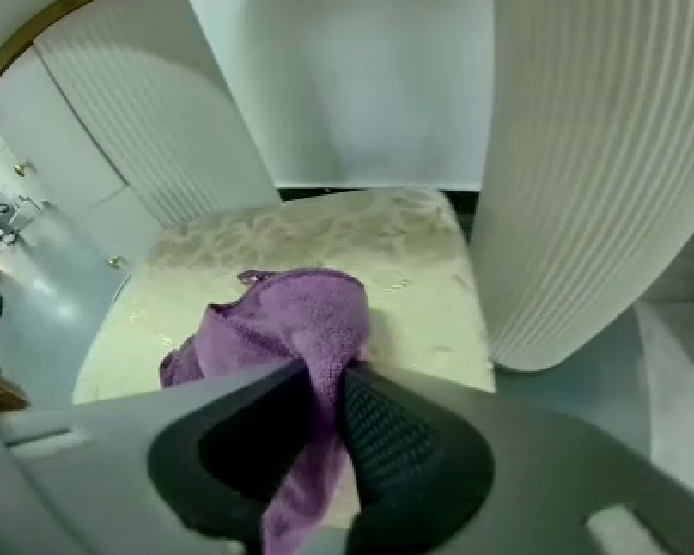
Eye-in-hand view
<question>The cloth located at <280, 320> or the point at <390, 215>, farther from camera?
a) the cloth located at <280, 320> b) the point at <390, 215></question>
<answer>b</answer>
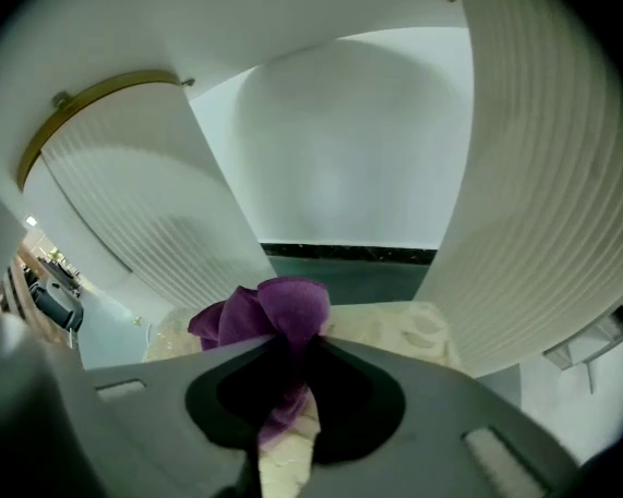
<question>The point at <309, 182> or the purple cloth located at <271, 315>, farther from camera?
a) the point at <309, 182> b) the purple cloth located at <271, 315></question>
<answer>a</answer>
